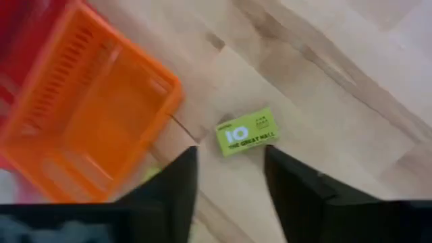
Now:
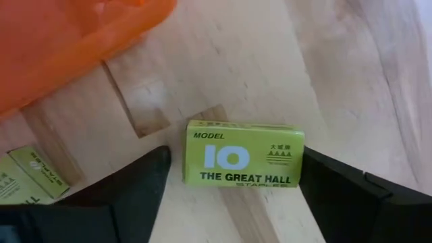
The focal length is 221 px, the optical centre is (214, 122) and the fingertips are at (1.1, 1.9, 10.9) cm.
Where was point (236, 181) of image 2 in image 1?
[247, 144]
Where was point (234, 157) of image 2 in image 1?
[240, 132]
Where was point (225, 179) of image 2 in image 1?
[241, 145]
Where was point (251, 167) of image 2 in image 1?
[251, 134]
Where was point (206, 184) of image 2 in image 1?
[233, 151]
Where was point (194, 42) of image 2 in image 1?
[204, 89]
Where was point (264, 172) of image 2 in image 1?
[258, 134]
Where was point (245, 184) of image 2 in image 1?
[252, 144]
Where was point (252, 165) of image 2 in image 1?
[251, 133]
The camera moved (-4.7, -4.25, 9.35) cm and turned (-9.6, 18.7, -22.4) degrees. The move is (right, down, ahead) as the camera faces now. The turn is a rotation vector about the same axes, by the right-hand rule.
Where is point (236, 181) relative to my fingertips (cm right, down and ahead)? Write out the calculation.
Same point in image 1: (247, 144)
Lens distortion: small
Corrected for the turn = (247, 144) rotated by (9.6, -18.7, 22.4) degrees = (172, 104)
Shift in y = 104 - 181 = -77 px
Pixels from centre = 104 - 122 = -18 px
Depth = (focal length * move down - pixels from centre * move ahead) / shift = (221 * (-4.25) - (-18) * 9.35) / (-77) = (-939.25 - (-168.3)) / (-77) = -770.95 / (-77) = 10.0 cm
Right of the camera = (x - centre x) * depth / focal length = (236 - 214) * 10.0 / 221 = 1.0 cm
Down from the camera = (y - centre y) * depth / focal length = (181 - 122) * 10.0 / 221 = 2.7 cm
From the fingertips = (right, down, depth) - fingertips = (1.0, 2.7, 10.0) - (1.1, 1.9, 10.9) = (-0.1, 0.8, -0.9) cm
Between the fingers? yes
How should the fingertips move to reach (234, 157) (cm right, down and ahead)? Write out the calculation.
Same point in image 1: (240, 132)
Lens distortion: small
Corrected for the turn = (240, 132) rotated by (9.6, -18.7, 22.4) degrees = (170, 90)
Shift in y = 90 - 157 = -67 px
Pixels from centre = 90 - 122 = -32 px
Depth = (focal length * move down - pixels from centre * move ahead) / shift = (221 * (-4.25) - (-32) * 9.35) / (-67) = (-939.25 - (-299.2)) / (-67) = -640.05 / (-67) = 9.6 cm
Right of the camera = (x - centre x) * depth / focal length = (234 - 214) * 9.6 / 221 = 0.9 cm
Down from the camera = (y - centre y) * depth / focal length = (157 - 122) * 9.6 / 221 = 1.5 cm
From the fingertips = (right, down, depth) - fingertips = (0.9, 1.5, 9.6) - (1.1, 1.9, 10.9) = (-0.2, -0.4, -1.3) cm
Between the fingers? yes
